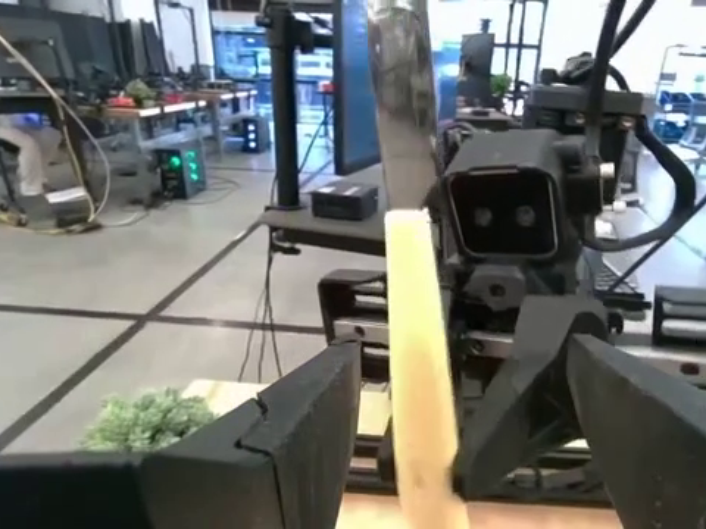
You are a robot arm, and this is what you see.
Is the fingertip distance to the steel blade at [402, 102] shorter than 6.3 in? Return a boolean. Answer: True
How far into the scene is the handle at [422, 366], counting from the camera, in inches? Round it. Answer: 5
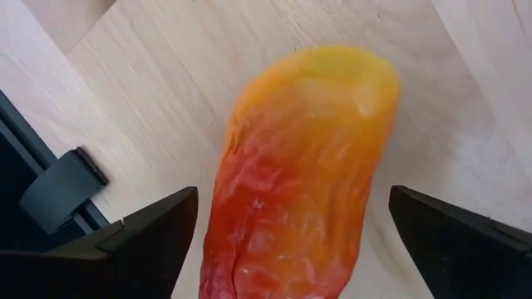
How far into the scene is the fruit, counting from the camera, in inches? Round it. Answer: 3
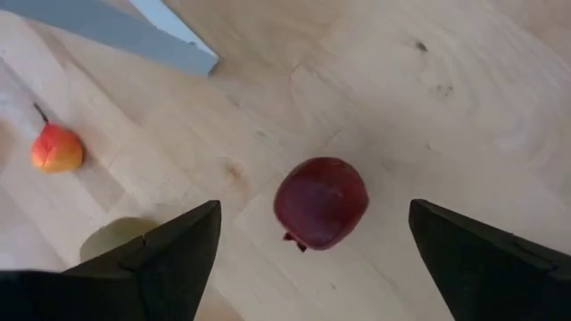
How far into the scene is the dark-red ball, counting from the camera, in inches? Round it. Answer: 5
